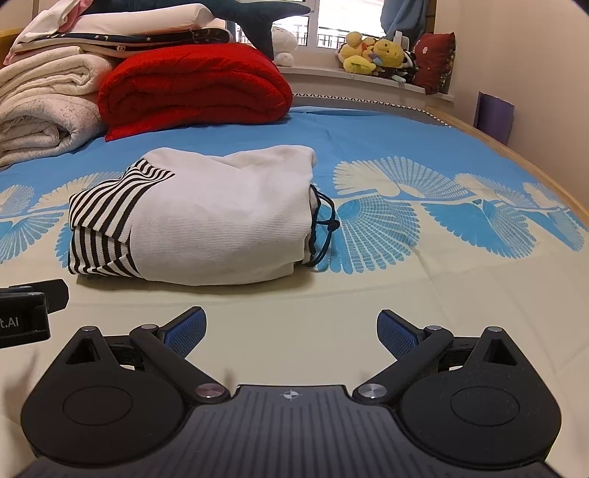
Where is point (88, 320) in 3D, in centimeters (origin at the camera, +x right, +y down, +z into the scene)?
(-20.6, 7.5, 21.4)

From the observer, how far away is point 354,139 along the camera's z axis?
27.91 inches

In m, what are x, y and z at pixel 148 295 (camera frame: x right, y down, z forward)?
(-0.147, 0.050, 0.249)

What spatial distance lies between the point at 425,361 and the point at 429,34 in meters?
1.77

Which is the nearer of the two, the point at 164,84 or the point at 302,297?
the point at 302,297

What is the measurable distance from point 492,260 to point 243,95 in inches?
27.96

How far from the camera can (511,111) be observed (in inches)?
36.98

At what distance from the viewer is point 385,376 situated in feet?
0.21

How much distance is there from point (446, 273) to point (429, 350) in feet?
0.85

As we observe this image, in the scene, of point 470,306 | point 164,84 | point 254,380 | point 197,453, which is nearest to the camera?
point 197,453

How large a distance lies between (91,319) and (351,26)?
89.75 inches

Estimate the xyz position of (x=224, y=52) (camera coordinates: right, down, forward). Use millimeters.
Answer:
(-197, -548, 621)

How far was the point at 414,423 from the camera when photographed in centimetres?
4.4

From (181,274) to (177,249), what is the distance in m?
0.03

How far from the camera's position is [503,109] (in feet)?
3.12

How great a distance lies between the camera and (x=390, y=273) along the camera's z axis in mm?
292

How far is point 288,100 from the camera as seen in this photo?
740 millimetres

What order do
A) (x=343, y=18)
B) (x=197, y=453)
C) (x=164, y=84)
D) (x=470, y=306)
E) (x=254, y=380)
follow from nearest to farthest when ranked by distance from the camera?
(x=197, y=453)
(x=254, y=380)
(x=470, y=306)
(x=164, y=84)
(x=343, y=18)

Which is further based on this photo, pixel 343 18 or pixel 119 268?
pixel 343 18

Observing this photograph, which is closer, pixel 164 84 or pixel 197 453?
pixel 197 453

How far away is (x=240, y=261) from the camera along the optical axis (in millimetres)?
240

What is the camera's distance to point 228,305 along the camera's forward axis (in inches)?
9.84

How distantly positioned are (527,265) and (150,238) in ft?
1.62
